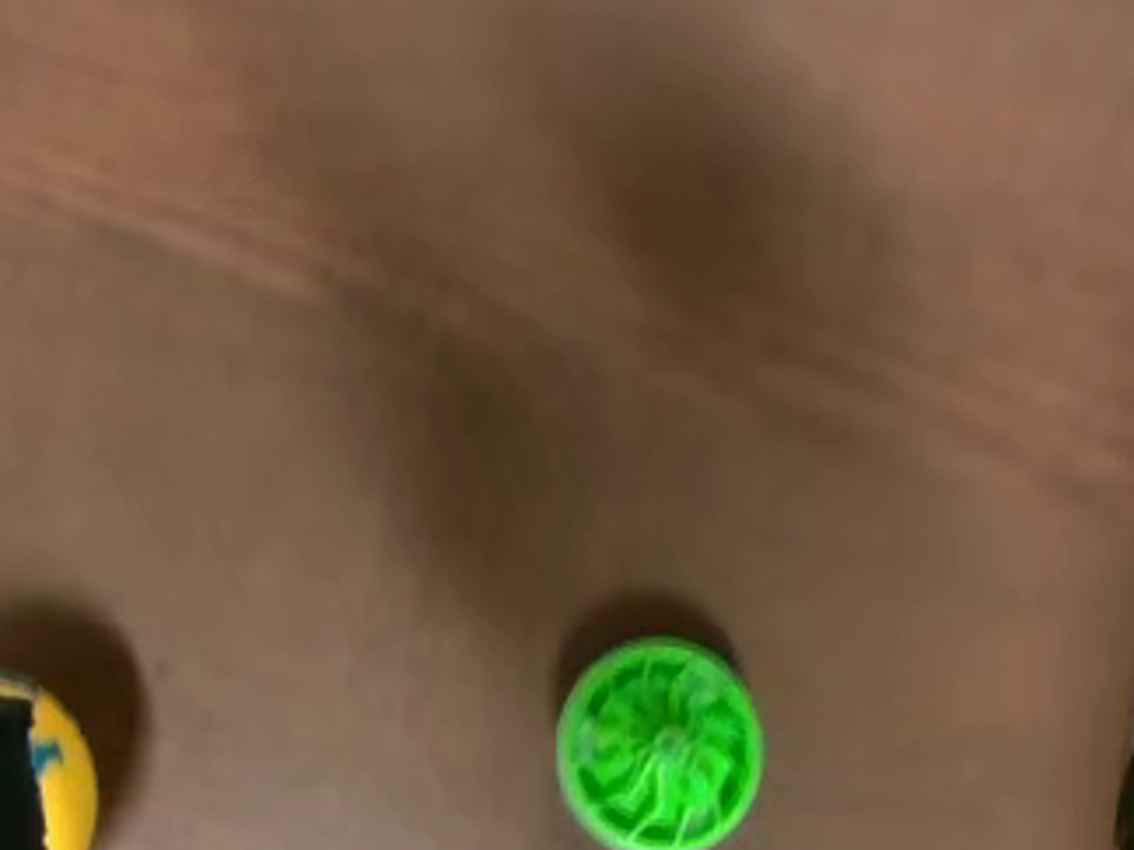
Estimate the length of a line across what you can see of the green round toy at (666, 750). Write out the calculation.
Physical span ≈ 5.1 cm
Edges: (558, 750), (761, 750)
Span in pixels = 761 - 558 = 203 px
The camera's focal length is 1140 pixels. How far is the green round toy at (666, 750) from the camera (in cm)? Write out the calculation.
Depth = focal length × physical span / span in pixels = 1140 × 5.1 / 203 = 28.6 cm
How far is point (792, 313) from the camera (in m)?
0.352
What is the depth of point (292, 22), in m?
0.368
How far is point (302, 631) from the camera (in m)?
0.308
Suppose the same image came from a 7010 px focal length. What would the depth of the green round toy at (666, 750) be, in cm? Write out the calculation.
Depth = focal length × physical span / span in pixels = 7010 × 5.1 / 203 = 176.1 cm
